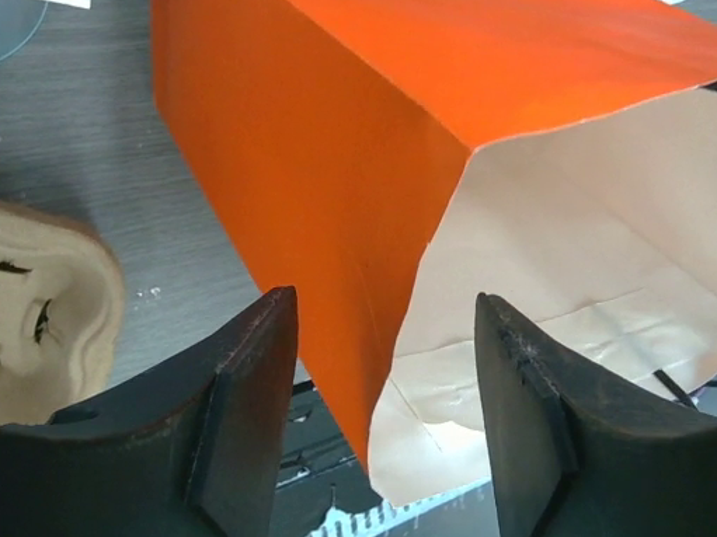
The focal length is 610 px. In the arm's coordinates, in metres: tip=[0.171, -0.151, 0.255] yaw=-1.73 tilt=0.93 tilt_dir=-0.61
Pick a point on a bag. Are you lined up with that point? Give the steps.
Bag: pixel (453, 131)
Spot straight below the gripper: (180, 233)
Gap right in the picture: about -0.013 m, ignoring height (the point only appears right of the landing spot because of the viewpoint)
Gap up in the picture: about 0.037 m
Picture right, in the arm's axes = (cos(yaw), sin(yaw)) = (cos(-1.73), sin(-1.73)) = (-0.159, -0.987)
Picture up, in the arm's axes = (-sin(yaw), cos(yaw)) = (0.987, -0.159)
Move = gap right * picture right + gap up * picture up = -0.013 * (-0.159, -0.987) + 0.037 * (0.987, -0.159) = (0.039, 0.007) m
Goal = tip + move = (0.171, -0.151) + (0.039, 0.007) = (0.210, -0.144) m
Length of the move = sqrt(0.039^2 + 0.007^2) = 0.040 m
Lined up (within 0.02 m)? 0.040 >= 0.02, so no
